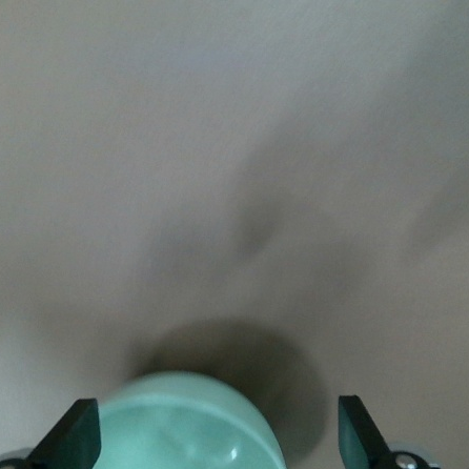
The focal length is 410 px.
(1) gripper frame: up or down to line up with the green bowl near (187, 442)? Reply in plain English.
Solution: It's down.
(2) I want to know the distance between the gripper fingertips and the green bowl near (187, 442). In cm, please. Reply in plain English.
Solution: Something like 10.4 cm.
